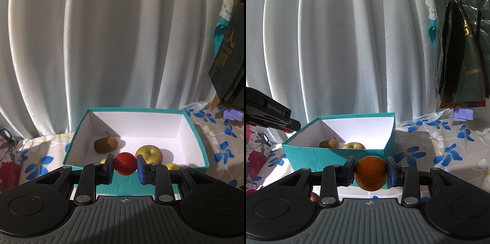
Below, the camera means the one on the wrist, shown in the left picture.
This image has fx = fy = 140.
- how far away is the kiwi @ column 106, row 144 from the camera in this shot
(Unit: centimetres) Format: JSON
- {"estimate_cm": 38.8}
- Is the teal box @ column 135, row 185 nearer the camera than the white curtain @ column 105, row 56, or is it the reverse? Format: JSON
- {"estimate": "teal box"}
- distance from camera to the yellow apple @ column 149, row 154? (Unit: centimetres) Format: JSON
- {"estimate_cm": 32.5}
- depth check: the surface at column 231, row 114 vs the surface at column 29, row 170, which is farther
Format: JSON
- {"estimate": "surface at column 231, row 114"}
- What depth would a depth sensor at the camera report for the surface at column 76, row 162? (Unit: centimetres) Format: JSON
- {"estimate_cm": 31.3}
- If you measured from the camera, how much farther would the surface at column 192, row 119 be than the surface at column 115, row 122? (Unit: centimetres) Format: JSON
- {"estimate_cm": 9.9}
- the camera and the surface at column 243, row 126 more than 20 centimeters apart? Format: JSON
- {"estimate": true}
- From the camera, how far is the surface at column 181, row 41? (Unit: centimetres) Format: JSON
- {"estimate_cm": 39.8}
